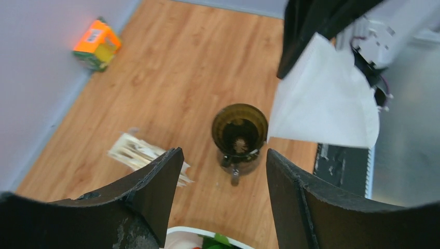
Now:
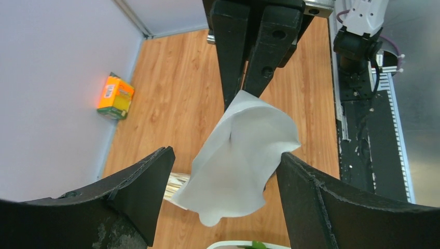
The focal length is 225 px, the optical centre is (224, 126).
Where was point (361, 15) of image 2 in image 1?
[378, 43]
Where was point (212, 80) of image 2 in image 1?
[210, 61]
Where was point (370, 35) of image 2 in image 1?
[375, 66]
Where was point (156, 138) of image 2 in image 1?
[134, 103]
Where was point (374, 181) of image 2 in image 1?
hidden
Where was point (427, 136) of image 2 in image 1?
[392, 173]
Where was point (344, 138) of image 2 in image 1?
[322, 155]
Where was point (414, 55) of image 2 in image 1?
[400, 99]
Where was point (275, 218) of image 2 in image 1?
[239, 214]
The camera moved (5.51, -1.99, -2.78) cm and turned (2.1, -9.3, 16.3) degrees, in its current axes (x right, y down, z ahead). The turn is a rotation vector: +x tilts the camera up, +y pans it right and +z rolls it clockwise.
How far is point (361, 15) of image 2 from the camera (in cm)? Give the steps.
Same point in image 1: (378, 43)
Lens distortion: small
Corrected for the turn = (378, 43) rotated by (-2.1, 9.3, -16.3) degrees = (401, -7)
Shift in x = 401 - 361 = 40 px
Pixels from centre = 401 - 224 = 177 px
Depth = (focal length × move right - pixels from centre × move ahead) / shift = (225 × 5.51 - 177 × (-2.78)) / 40 = (1239.75 - (-492.06)) / 40 = 1731.81 / 40 = 43.3 cm
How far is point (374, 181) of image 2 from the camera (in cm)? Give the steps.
Same point in image 1: hidden, so can't triangulate
Depth by eye ≈ 47.6 cm
